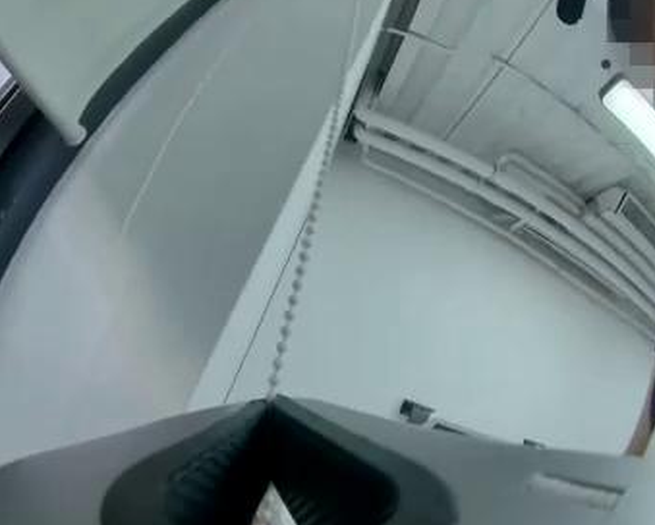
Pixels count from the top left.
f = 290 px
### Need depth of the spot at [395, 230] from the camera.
Around 2.08 m

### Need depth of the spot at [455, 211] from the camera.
Around 2.25 m

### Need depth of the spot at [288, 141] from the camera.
Around 0.28 m

